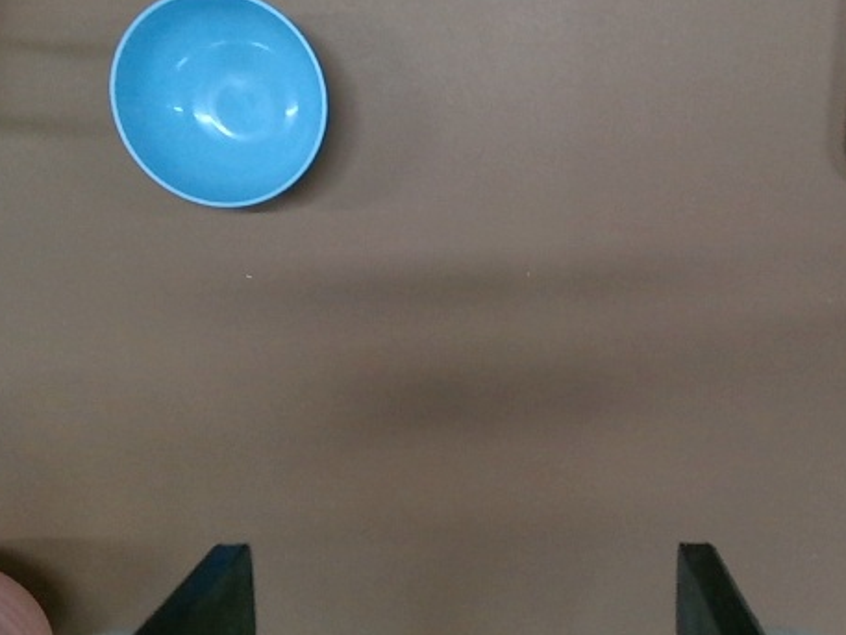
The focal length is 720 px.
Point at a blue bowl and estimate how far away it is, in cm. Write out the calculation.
Position in the image: (217, 89)
Edges: (111, 98), (326, 98)
Size in the image = 326 - 111 = 215 px
Physical size ≈ 13.4 cm
Depth = focal length × physical size / size in the image = 720 × 13.4 / 215 = 44.9 cm
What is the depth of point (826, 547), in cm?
60.1
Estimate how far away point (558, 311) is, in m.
0.545
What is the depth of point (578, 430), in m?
0.567
